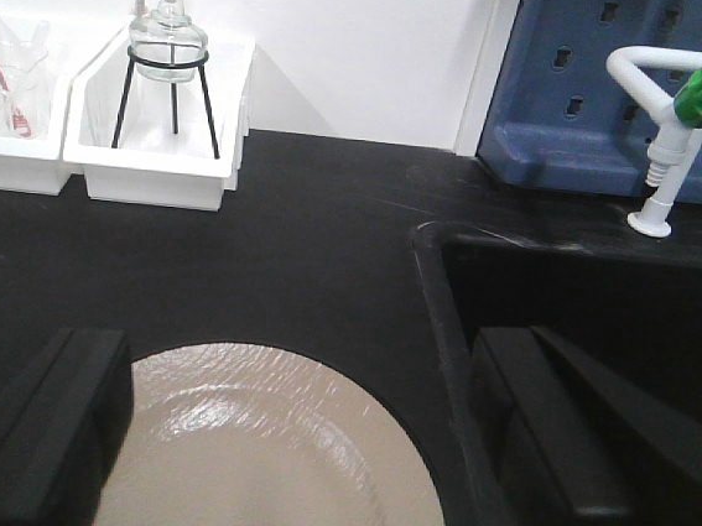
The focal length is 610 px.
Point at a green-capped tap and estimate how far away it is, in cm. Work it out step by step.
Location: (690, 95)
Endpoints: (687, 81), (687, 125)
Size in pixels = 125 - 81 = 44 px
Actual size ≈ 3.1 cm
Distance = focal length · actual size / size in pixels = 610 · 3.1 / 44 = 43.0 cm
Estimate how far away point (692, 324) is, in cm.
56.5
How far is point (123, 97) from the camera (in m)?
0.621
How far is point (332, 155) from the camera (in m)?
0.752
